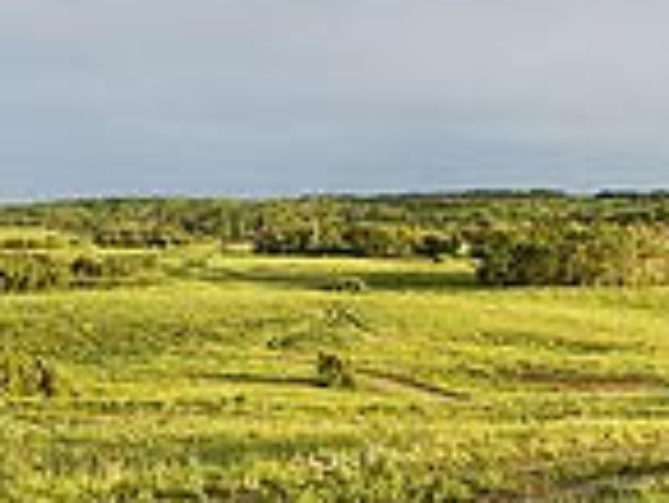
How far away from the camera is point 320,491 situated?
3178 centimetres

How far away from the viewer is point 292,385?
49.2m

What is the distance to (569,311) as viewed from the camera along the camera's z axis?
53554 mm

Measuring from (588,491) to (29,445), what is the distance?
9.38 m

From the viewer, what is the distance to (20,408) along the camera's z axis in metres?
44.5

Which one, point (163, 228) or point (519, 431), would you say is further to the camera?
point (163, 228)

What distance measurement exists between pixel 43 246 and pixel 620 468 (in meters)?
23.3

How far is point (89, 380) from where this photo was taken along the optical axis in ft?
156

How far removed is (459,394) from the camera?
49.5m

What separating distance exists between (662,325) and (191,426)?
1339 centimetres

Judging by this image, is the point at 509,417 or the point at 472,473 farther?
the point at 509,417

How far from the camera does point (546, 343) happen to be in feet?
171

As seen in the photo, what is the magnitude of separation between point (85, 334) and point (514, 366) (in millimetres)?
6892

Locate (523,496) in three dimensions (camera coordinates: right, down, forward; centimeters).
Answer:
(193, 247, 3181)

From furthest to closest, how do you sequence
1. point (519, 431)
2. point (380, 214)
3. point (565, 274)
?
point (380, 214)
point (565, 274)
point (519, 431)

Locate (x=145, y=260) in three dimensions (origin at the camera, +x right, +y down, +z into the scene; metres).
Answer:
(-3.25, 0.16, 55.44)

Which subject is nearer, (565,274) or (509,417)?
(509,417)

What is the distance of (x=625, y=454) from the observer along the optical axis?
37391mm

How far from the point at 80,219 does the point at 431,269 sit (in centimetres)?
1061

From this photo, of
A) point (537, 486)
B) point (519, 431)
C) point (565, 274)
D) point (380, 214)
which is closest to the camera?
point (537, 486)

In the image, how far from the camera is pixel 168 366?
49049mm

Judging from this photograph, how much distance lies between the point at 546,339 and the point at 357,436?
36.6 ft

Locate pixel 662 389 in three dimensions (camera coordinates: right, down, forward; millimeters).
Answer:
(5239, 2211, 49968)
